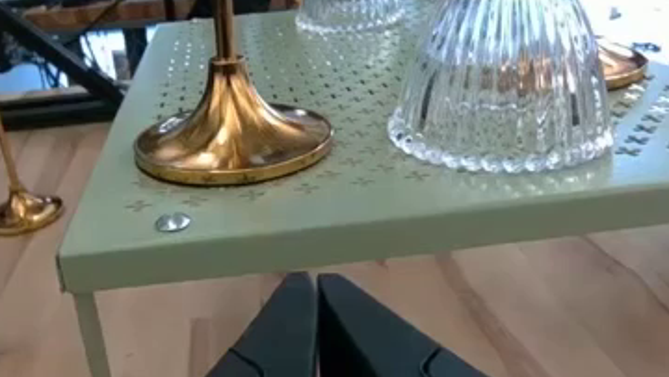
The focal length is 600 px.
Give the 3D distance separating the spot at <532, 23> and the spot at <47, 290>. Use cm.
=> 35.1cm
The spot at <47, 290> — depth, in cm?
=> 39.2cm
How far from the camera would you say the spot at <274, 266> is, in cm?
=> 15.4cm
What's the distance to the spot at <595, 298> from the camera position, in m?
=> 0.375m
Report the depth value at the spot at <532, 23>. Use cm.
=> 17.4cm
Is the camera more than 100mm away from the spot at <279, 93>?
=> yes
